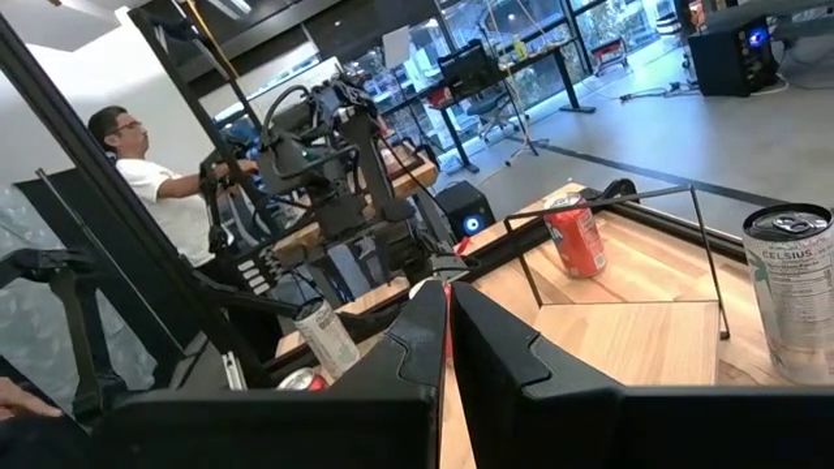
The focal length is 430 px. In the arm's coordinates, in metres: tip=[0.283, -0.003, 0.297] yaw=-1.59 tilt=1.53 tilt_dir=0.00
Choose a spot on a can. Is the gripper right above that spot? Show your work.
Can: at (789, 233)
Spot straight below the gripper: below the image
Offset right in the image ≈ 0.211 m
Offset up in the image ≈ 0.187 m
Image right, in the arm's axes = (cos(yaw), sin(yaw)) = (cos(-1.59), sin(-1.59)) = (-0.019, -1.000)
Image up, in the arm's axes = (-sin(yaw), cos(yaw)) = (1.000, -0.019)
Move = offset right × image right + offset up × image up = 0.211 × (-0.019, -1.000) + 0.187 × (1.000, -0.019) = (0.183, -0.215) m
Target = tip + move = (0.283, -0.003) + (0.183, -0.215) = (0.466, -0.218) m
Distance to move = √(0.183² + (-0.215)²) = 0.282 m
Lined up (within 0.02 m)? 0.282 ≥ 0.02, so no
